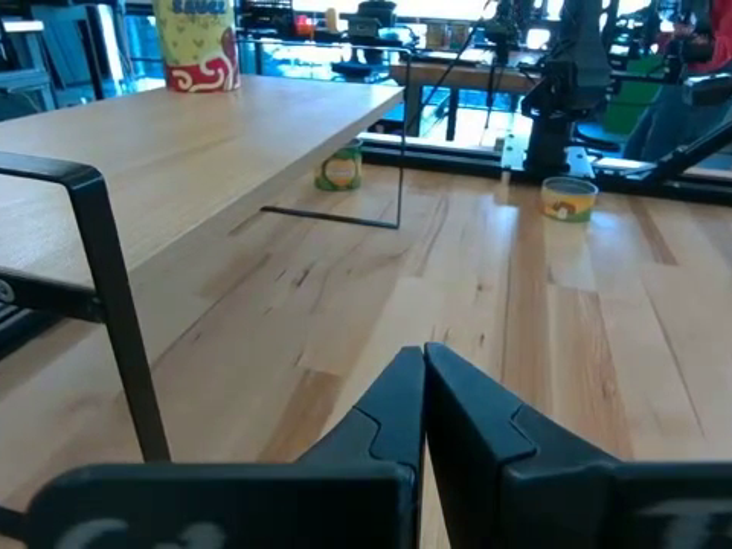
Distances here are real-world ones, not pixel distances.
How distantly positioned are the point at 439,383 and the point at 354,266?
1.248 ft

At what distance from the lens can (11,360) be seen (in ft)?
1.08

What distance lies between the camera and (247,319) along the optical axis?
0.38 metres

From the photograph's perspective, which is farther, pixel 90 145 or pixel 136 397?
pixel 90 145

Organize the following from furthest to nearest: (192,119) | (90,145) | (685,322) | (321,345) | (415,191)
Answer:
(415,191) → (685,322) → (321,345) → (192,119) → (90,145)

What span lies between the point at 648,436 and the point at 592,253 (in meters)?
0.26

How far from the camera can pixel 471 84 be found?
1.89m

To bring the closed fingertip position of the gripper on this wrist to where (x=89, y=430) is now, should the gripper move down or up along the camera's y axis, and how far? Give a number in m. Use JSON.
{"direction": "down", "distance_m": 0.069}

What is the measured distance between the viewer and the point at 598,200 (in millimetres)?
650

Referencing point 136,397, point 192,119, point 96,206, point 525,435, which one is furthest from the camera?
point 192,119

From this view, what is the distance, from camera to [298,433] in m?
0.29

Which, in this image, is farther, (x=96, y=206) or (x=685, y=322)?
(x=685, y=322)

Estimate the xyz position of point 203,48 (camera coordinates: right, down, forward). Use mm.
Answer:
(-131, -183, 401)

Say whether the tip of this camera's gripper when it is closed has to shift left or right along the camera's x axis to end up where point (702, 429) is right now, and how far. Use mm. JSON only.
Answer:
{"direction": "right", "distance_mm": 196}

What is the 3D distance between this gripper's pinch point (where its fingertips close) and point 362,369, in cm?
23.4

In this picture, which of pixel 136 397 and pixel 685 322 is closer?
pixel 136 397

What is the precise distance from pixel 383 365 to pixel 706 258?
1.293 feet

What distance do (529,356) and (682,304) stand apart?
0.18 meters

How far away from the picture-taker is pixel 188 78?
0.41 m

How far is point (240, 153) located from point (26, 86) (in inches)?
123.50

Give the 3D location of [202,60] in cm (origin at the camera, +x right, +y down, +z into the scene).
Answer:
(-13.3, -17.4, 40.4)

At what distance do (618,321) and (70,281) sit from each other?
1.281 feet

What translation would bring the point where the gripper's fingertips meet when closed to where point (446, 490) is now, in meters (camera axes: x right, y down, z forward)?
(0.002, 0.017, -0.024)

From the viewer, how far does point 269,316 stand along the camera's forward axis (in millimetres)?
389

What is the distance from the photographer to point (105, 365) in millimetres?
331

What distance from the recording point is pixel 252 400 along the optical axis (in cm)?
30.8

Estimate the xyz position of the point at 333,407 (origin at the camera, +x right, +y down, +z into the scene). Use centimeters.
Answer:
(-2.0, 8.3, 30.5)
